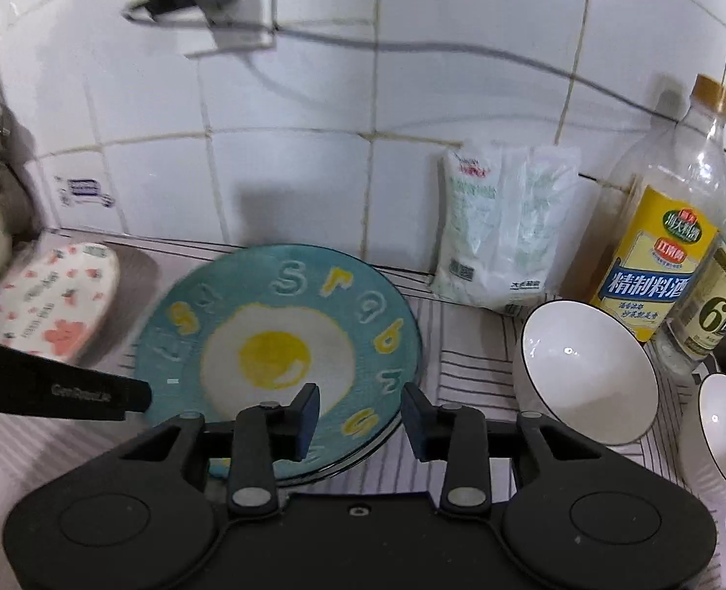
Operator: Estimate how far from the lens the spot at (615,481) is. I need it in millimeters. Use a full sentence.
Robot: Relative to the camera, the spot at (615,481) sits at a depth of 51 mm.
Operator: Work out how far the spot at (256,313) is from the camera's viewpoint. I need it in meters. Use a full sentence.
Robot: Looking through the camera, the spot at (256,313) is about 0.269 m away.
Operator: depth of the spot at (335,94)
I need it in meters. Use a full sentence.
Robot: Looking through the camera, the spot at (335,94) is about 0.253 m away.
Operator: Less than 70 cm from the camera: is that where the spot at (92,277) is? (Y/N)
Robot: Y.
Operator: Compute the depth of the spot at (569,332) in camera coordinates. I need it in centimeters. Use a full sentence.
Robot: Along the camera's viewing axis, the spot at (569,332) is 24.1 cm out.
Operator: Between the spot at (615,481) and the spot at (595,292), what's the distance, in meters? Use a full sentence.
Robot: Between the spot at (615,481) and the spot at (595,292), the distance is 0.266 m.
